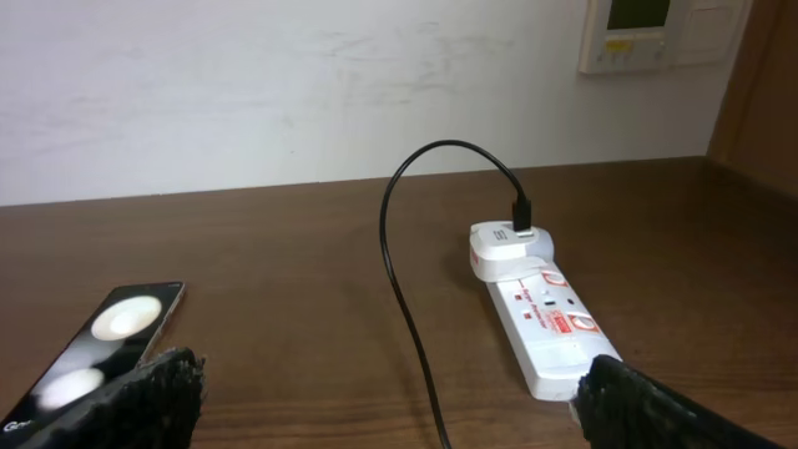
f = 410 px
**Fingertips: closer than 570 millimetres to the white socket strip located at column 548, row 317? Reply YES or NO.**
YES.

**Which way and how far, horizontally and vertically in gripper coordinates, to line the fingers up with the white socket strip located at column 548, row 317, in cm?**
Right 11.7 centimetres / down 12.4 centimetres.

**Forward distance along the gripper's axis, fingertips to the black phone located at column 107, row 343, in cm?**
About 18.9 centimetres.

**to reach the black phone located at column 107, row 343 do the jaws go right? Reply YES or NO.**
NO.

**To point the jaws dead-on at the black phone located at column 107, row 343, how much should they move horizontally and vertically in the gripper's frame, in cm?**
Left 24.1 centimetres / down 15.9 centimetres.

